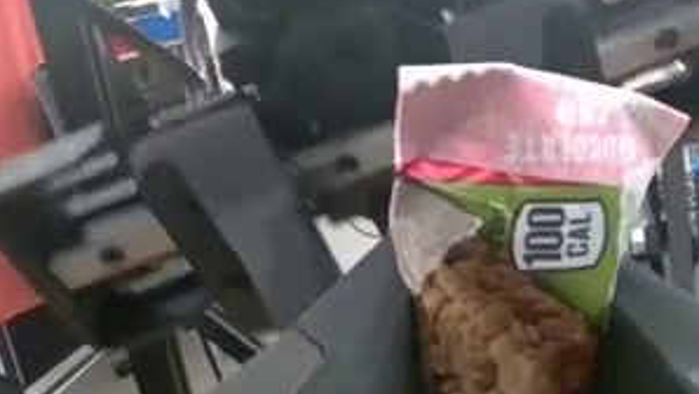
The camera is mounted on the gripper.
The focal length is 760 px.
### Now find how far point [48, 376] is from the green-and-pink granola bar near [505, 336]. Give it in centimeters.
316.2 cm

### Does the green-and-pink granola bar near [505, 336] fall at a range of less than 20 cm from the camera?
Yep

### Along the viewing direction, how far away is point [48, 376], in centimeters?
297.0 cm

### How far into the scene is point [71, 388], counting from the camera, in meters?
2.913 m

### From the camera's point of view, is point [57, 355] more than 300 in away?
Nope

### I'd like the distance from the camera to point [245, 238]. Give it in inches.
6.4 in

